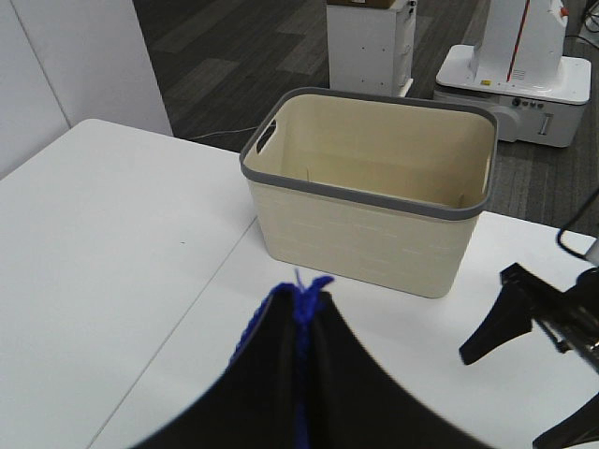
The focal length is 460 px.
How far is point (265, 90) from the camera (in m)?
2.62
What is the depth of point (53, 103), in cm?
114.6
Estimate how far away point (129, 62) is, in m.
1.37
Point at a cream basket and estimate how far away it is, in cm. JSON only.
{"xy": [356, 238], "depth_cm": 68.8}
